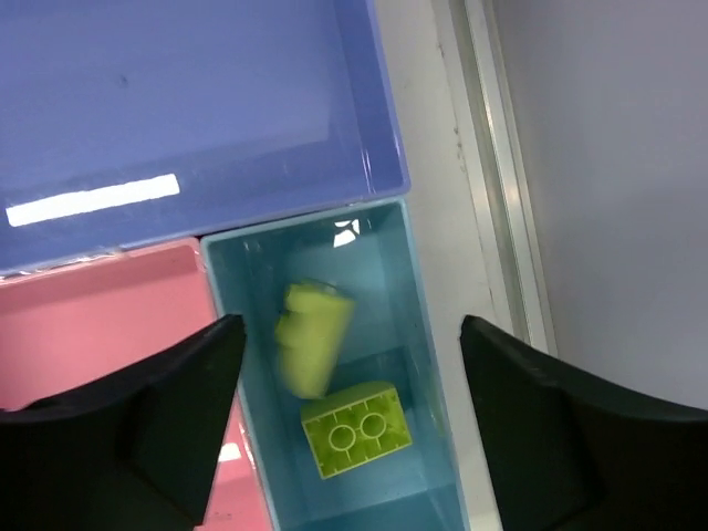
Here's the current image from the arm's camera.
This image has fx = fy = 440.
**What distance is the light blue tray at x=418, y=321 from the camera at?**
The depth at the light blue tray at x=418, y=321 is 17 cm.

**How far does the camera sit from the metal rail at x=498, y=166?**
The metal rail at x=498, y=166 is at a depth of 24 cm.

**Distance from the light blue tray at x=418, y=321 to the metal rail at x=498, y=166?**
The straight-line distance between the metal rail at x=498, y=166 and the light blue tray at x=418, y=321 is 12 cm.

**Give me the range from the camera to pixel x=190, y=65.**
From the viewpoint of this photo, pixel x=190, y=65 is 21 cm away.

